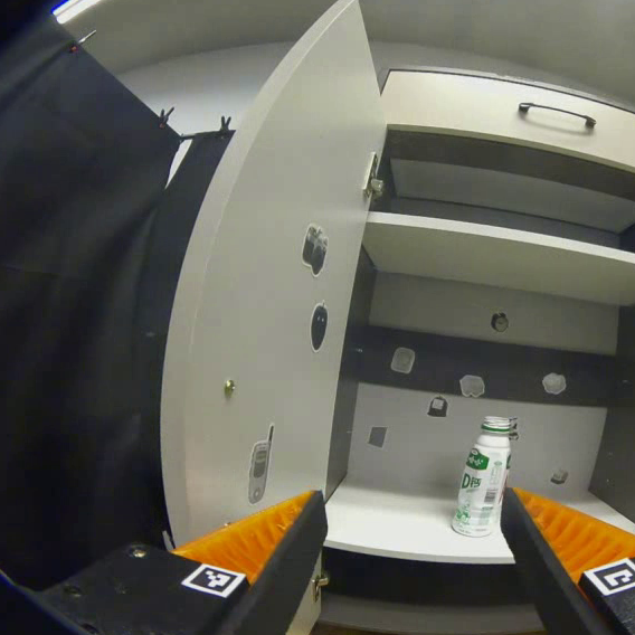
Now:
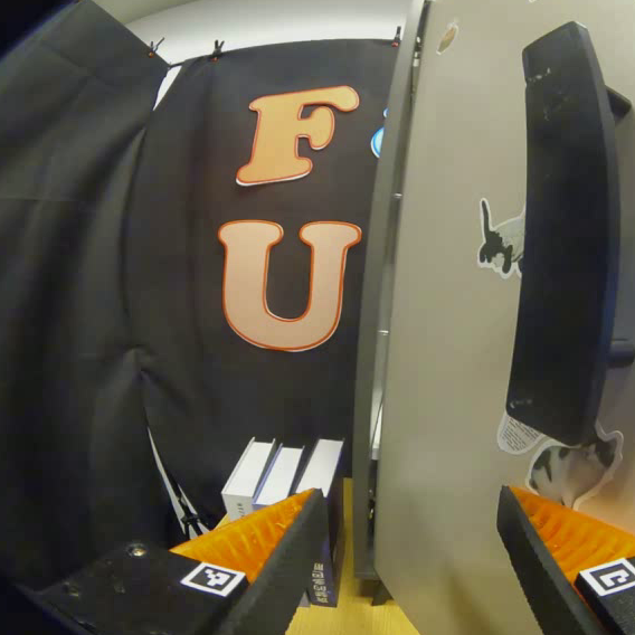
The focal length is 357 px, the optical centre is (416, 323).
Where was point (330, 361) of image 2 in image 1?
hidden
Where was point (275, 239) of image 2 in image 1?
hidden
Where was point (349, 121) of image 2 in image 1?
hidden
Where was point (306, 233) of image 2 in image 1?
hidden
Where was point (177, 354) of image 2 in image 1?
hidden
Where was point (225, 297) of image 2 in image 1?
hidden
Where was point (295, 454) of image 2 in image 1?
hidden
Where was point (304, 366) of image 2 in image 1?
hidden
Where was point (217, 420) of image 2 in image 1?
hidden
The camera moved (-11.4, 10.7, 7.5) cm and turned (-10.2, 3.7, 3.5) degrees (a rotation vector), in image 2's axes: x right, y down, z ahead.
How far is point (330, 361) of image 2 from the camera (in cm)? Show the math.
In image 1: hidden, so can't triangulate
Depth: about 74.0 cm
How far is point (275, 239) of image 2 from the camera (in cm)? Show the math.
In image 1: hidden, so can't triangulate
Depth: about 70.2 cm
